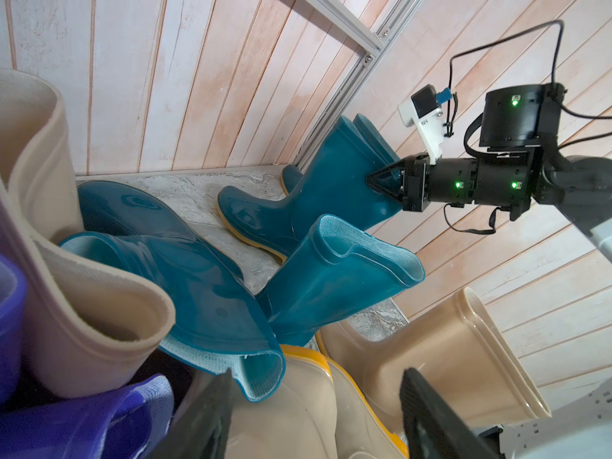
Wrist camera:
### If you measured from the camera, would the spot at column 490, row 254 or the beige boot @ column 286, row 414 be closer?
beige boot @ column 286, row 414

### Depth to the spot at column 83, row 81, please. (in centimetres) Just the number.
35.0

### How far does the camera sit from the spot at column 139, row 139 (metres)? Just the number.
0.449

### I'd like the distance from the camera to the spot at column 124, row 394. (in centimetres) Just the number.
15.6

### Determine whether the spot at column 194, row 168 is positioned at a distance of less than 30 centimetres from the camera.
No.

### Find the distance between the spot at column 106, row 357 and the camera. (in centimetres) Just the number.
11.1

